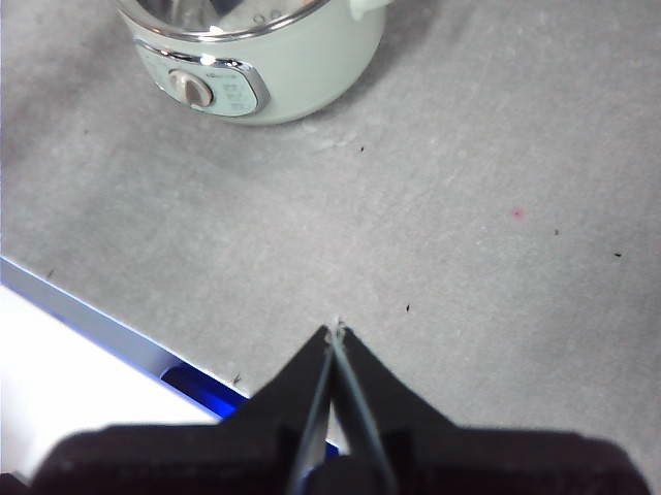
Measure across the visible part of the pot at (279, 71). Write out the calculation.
Real size ≈ 20.8 cm
Edges: (143, 62), (370, 62)
Size in the image = 370 - 143 = 227 px
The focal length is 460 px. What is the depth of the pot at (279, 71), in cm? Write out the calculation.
Distance from the camera = focal length * real size / size in the image = 460 * 20.8 / 227 = 42.1 cm
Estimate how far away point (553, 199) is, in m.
0.42
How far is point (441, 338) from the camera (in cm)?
39.5
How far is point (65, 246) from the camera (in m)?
0.46
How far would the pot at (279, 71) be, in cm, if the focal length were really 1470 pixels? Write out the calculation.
Distance from the camera = focal length * real size / size in the image = 1470 * 20.8 / 227 = 134.7 cm
